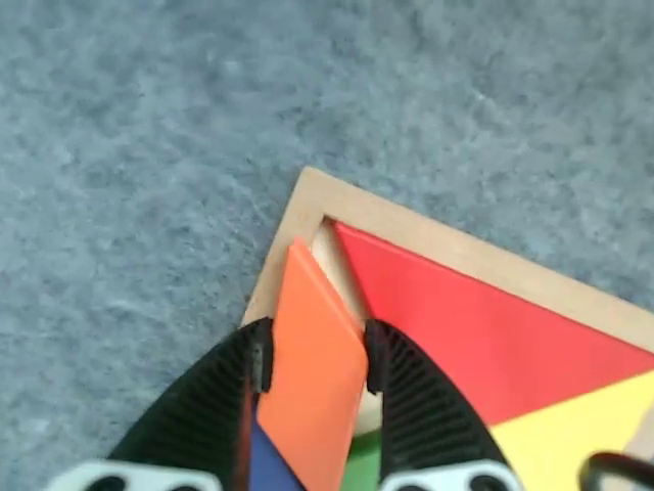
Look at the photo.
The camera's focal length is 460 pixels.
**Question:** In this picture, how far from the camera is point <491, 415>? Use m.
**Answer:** around 0.127 m

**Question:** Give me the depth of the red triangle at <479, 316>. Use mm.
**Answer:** around 122 mm

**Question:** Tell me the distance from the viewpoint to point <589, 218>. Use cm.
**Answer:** around 12.6 cm

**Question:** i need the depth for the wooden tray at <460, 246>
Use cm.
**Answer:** around 11.8 cm

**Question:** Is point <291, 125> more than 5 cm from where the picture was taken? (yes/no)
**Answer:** yes

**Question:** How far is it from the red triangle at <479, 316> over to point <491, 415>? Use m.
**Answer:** around 0.029 m

